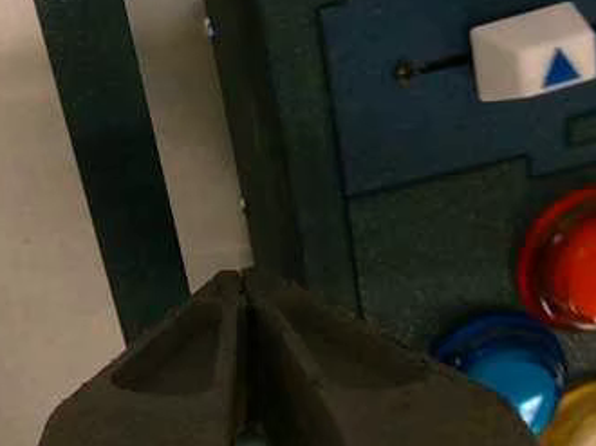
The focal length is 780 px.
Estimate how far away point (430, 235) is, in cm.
15.0
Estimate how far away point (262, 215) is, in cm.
15.3
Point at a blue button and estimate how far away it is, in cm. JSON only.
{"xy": [499, 349], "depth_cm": 15.6}
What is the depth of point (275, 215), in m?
0.15
